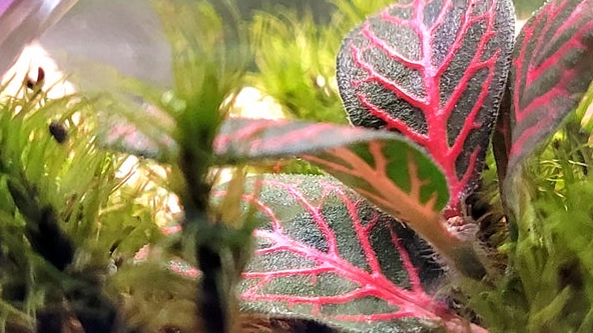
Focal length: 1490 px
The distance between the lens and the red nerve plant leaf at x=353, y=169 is 11.7 centimeters.
